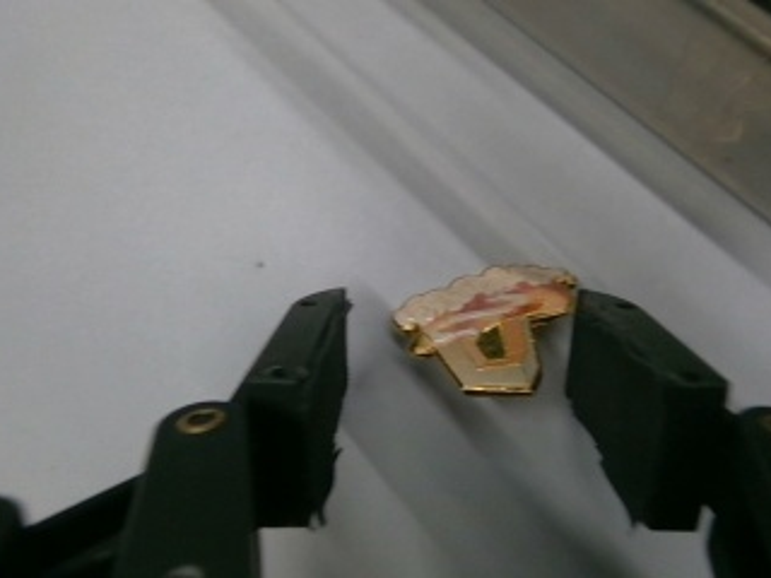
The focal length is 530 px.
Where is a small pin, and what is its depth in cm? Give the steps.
Location: (466, 321)
Opposite edges: (485, 270), (485, 393)
Size in pixels = 393 − 270 = 123 px
Real size ≈ 2.6 cm
Depth = focal length × real size / size in pixels = 530 × 2.6 / 123 = 11.2 cm
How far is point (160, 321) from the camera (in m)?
0.118
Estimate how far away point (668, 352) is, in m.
0.070
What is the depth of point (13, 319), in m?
0.120
